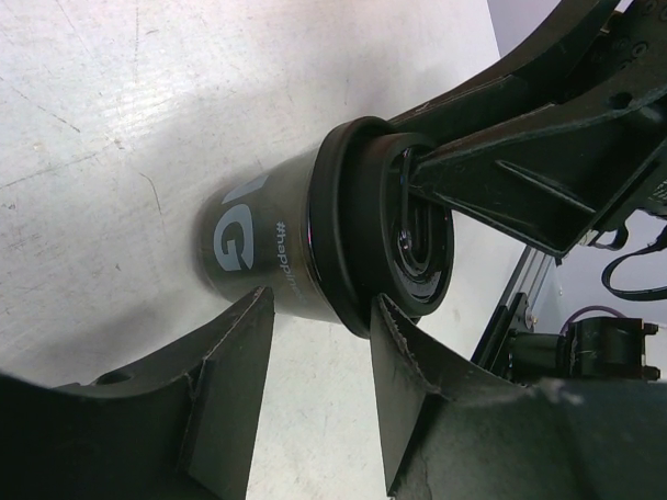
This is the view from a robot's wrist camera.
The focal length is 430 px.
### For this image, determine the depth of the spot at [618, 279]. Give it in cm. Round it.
72 cm.

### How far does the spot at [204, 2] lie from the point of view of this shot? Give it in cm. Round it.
23 cm.

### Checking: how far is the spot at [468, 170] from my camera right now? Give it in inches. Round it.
7 in.

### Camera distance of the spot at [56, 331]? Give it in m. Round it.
0.16 m.

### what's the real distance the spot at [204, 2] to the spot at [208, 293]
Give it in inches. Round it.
6 in.

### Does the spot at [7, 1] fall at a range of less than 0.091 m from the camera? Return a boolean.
False

